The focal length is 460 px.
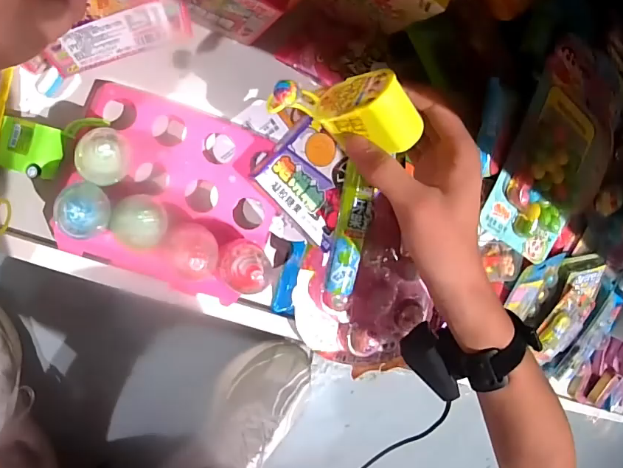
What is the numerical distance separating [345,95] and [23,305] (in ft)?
1.356

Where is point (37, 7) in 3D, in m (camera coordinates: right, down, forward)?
(-0.120, -0.113, 0.167)

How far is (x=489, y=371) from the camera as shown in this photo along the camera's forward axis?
11.78 inches

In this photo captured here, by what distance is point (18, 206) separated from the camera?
1.048 ft

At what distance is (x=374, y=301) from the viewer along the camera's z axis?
421mm

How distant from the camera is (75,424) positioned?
0.458 metres

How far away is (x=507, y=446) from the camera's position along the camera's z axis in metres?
0.319

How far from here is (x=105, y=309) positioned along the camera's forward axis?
0.488 m

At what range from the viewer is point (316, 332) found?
0.421 m

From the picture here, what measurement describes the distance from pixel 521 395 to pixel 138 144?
352 mm

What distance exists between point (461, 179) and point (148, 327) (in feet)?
1.342

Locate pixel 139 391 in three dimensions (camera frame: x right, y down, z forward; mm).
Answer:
(-204, 193, 502)

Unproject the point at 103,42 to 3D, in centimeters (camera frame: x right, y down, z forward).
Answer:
(-14.3, -14.5, 28.7)

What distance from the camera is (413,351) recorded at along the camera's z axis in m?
0.342

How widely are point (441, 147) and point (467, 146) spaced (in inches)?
0.68

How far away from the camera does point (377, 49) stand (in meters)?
0.393
